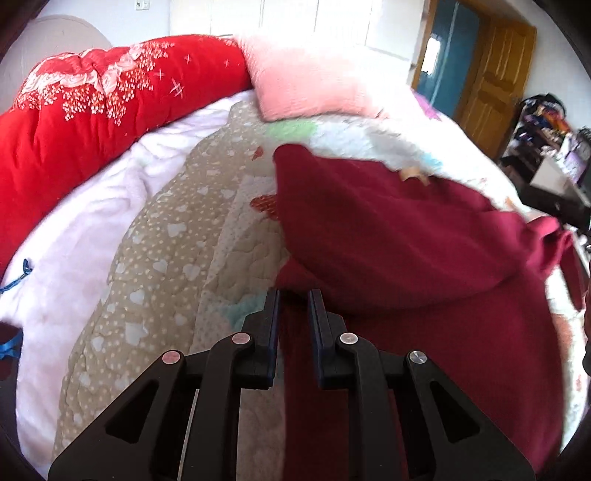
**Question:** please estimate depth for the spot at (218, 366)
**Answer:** 6.3 cm.

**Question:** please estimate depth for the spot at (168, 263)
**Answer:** 15.9 cm.

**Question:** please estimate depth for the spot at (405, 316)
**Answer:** 14.2 cm.

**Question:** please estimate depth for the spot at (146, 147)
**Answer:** 28.3 cm.

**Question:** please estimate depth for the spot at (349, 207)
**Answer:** 18.1 cm.

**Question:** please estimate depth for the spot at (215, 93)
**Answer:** 39.7 cm.

